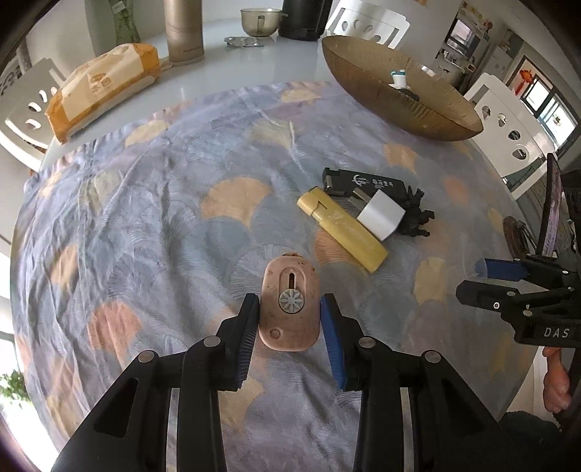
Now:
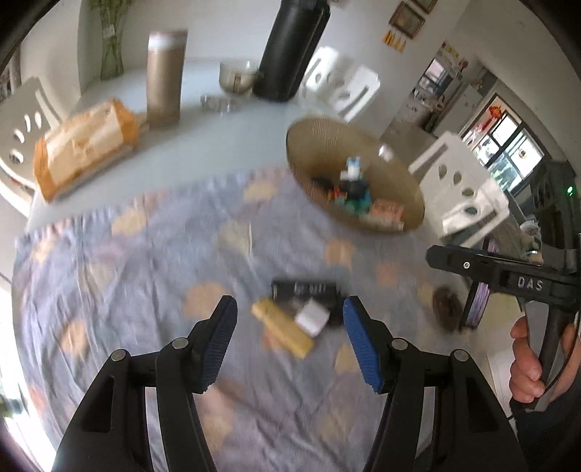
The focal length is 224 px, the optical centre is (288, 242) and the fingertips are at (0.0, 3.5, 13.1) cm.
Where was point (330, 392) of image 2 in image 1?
[411, 330]
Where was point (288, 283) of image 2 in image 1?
[345, 172]
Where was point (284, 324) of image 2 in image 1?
[344, 223]
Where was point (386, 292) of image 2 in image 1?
[458, 206]
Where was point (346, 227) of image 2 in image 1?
[403, 135]
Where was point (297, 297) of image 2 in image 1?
[359, 189]
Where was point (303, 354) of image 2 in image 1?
[372, 267]
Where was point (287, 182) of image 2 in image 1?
[329, 91]
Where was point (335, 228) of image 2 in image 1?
[391, 134]
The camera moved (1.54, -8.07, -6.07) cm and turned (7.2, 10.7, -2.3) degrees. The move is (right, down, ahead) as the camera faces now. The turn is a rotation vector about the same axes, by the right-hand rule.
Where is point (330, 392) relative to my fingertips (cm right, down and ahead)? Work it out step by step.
Match in image 1: (411, 330)
Lens distortion: too large to triangulate
Depth by eye ≈ 20.9 cm
Right of the camera ≈ 4.9 cm
Down from the camera ≈ 17.0 cm
From the fingertips = (right, down, depth) − fingertips = (4.9, 17.0, 20.9) − (0.0, 3.5, 13.1) = (4.9, 13.5, 7.8) cm
Would the fingertips close on that exact spot? no
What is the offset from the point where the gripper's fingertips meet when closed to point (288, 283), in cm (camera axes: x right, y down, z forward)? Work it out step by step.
Match in image 1: (345, 172)
Lens distortion: small
With the camera's turn undone = (345, 172) rotated by (-7.2, -10.7, 2.3) degrees = (303, 205)
Disparity in y = 205 − 283 = -78 px
Pixels from centre = 205 − 242 = -37 px
Depth = (focal length × move down − pixels from centre × move ahead) ÷ disparity = (224 × (-8.07) − (-37) × (-6.07)) ÷ (-78) = (-1807.68 − 224.59) ÷ (-78) = -2032.27 ÷ (-78) = 26.1 cm
Right of the camera = (x − centre x) × depth ÷ focal length = (288 − 288) × 26.1 ÷ 224 = 0.0 cm
Down from the camera = (y − centre y) × depth ÷ focal length = (283 − 242) × 26.1 ÷ 224 = 4.8 cm
From the fingertips = (right, down, depth) − fingertips = (0.0, 4.8, 26.1) − (0.0, 3.5, 13.1) = (0.0, 1.3, 13.0) cm
Would the fingertips close on that exact spot? no
